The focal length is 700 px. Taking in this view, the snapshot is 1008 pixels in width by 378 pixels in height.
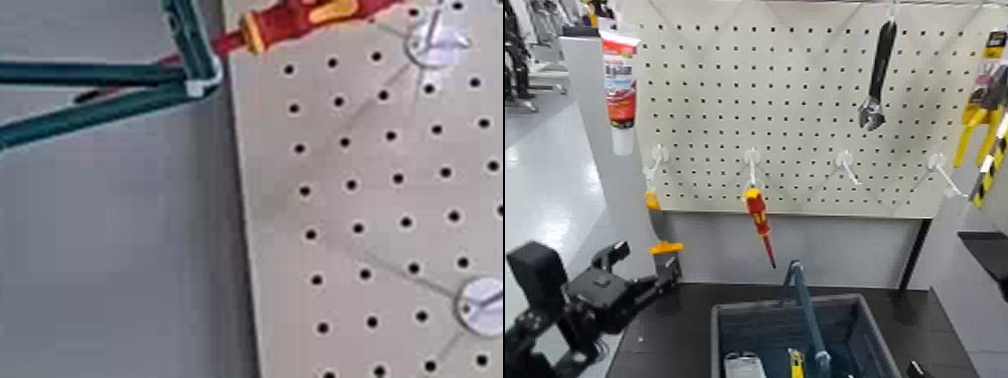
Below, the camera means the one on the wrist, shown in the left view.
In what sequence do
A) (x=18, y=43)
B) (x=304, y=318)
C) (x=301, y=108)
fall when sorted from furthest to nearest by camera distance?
(x=18, y=43) → (x=301, y=108) → (x=304, y=318)

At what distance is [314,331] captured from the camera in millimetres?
410

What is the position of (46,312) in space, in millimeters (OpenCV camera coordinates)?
(-138, 83, 461)

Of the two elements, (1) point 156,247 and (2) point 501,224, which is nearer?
(2) point 501,224

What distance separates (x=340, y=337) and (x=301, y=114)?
0.147 m

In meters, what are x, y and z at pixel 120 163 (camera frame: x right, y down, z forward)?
(-0.093, -0.018, 0.495)

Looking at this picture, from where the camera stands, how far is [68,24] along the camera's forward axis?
54.0cm

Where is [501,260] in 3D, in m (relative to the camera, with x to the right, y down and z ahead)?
(0.147, 0.043, 0.415)

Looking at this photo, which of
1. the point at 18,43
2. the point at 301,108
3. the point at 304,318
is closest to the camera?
the point at 304,318

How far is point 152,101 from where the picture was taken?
0.315 meters

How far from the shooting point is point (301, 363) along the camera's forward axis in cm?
40.4

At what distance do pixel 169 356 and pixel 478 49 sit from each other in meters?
0.282

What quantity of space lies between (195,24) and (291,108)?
21.7cm

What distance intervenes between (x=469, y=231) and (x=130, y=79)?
22.5cm

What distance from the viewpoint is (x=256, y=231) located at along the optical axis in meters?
0.436

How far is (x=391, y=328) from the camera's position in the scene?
407 millimetres

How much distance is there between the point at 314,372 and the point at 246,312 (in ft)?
0.222

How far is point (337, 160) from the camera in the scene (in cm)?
44.8

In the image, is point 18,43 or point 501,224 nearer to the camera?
point 501,224

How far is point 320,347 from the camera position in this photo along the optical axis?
40.6 centimetres

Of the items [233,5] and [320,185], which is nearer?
[320,185]

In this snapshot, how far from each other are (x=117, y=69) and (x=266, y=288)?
0.169 metres

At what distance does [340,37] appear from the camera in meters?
0.480
